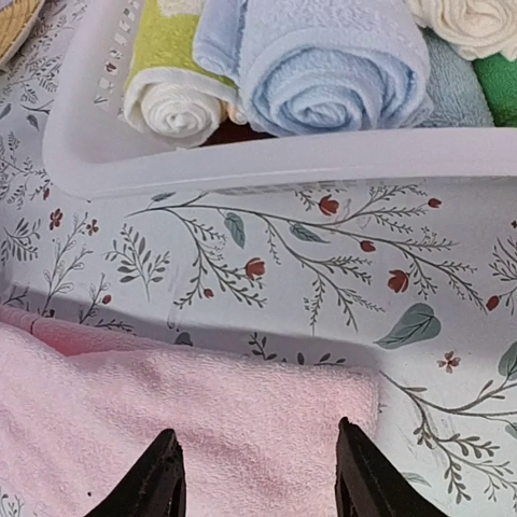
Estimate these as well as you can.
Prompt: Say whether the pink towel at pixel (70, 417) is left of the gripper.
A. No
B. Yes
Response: B.

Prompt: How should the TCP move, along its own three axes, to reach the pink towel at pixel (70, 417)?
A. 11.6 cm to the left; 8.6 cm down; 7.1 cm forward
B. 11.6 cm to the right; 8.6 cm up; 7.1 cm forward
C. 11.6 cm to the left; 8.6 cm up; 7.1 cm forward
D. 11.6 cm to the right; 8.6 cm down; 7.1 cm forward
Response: A.

